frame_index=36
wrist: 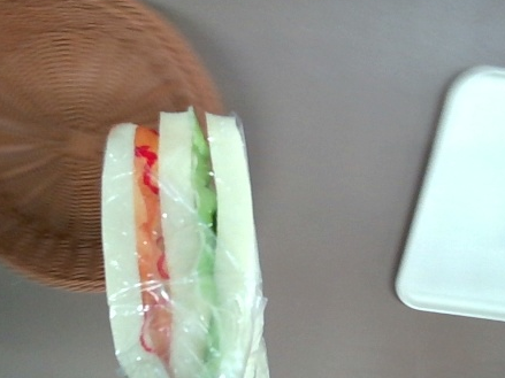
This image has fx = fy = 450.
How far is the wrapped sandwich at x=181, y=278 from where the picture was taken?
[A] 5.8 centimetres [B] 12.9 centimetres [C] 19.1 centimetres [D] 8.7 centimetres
[B]
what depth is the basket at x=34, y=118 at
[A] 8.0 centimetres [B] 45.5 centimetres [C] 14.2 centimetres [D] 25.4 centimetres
[B]
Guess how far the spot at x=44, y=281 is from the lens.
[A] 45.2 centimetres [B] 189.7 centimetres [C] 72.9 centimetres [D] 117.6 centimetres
[A]
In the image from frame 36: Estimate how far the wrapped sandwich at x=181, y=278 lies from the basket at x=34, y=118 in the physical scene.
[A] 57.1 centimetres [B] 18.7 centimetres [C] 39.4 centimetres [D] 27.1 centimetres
[C]
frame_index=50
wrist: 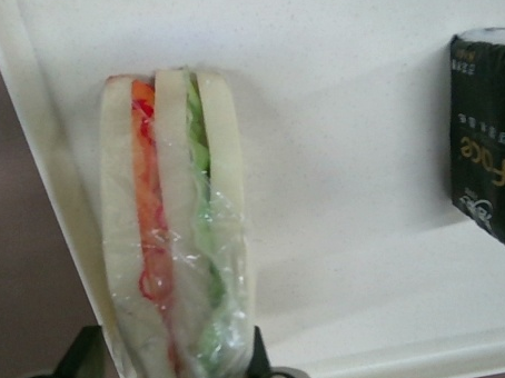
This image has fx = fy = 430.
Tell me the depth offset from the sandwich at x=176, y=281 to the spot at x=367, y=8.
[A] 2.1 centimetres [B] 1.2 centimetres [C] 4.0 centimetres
[C]
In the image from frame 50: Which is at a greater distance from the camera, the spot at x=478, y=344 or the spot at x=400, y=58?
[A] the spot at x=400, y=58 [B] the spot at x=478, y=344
[B]
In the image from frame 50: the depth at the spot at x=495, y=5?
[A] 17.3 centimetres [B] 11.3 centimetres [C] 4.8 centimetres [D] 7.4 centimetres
[A]
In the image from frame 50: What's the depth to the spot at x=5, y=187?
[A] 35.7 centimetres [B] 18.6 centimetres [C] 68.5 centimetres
[B]
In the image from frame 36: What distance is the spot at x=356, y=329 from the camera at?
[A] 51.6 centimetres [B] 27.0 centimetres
[A]
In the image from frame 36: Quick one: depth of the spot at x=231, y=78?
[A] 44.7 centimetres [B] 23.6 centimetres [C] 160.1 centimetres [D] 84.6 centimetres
[A]
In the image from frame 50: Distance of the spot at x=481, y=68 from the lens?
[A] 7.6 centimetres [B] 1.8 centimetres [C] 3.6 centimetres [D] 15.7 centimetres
[D]
